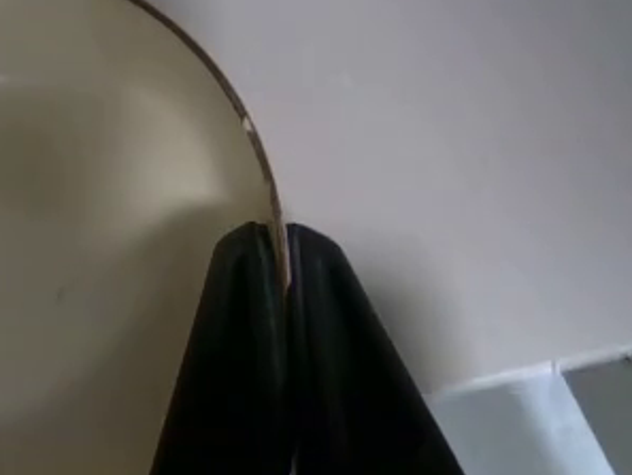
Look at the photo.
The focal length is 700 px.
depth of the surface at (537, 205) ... 14 centimeters
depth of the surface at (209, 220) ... 15 centimeters
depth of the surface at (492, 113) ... 15 centimeters
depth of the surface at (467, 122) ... 15 centimeters
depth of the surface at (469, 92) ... 15 centimeters
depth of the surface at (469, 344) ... 14 centimeters
